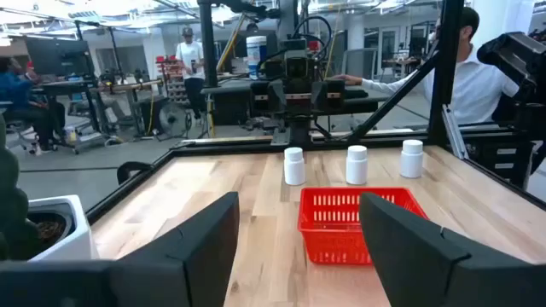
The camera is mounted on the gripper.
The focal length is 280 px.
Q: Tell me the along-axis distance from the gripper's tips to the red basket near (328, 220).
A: 30.5 cm
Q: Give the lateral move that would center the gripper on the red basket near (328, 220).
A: right: 7.9 cm
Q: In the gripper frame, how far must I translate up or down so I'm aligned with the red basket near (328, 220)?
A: down: 20.4 cm
